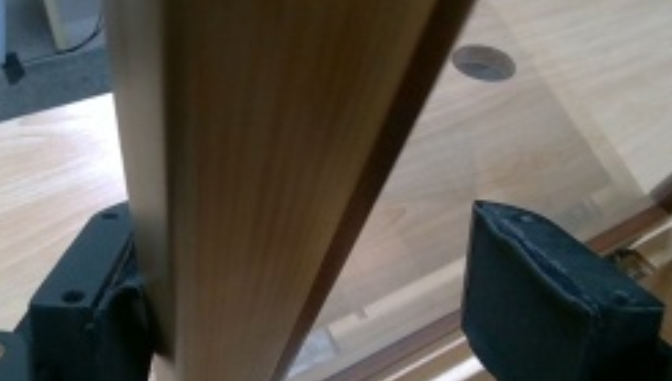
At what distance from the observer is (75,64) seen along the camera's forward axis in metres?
1.534

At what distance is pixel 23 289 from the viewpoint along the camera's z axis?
0.298 meters

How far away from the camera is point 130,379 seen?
77mm

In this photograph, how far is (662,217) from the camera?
0.870ft

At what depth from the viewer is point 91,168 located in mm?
365

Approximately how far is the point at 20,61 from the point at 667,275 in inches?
64.88

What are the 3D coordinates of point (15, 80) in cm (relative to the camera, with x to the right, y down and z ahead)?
(-83.2, -28.7, 146.3)

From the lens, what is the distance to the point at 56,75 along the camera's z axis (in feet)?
4.908

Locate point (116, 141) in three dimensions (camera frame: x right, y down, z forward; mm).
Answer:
(-147, -33, 384)

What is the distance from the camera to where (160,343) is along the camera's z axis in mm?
83

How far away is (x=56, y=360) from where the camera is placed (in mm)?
67

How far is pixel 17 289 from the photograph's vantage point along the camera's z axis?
0.297 metres

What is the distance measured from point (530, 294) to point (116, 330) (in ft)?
0.178

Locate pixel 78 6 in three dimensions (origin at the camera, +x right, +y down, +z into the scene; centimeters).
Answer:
(-72.0, -51.5, 160.2)

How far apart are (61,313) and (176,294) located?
0.014 meters
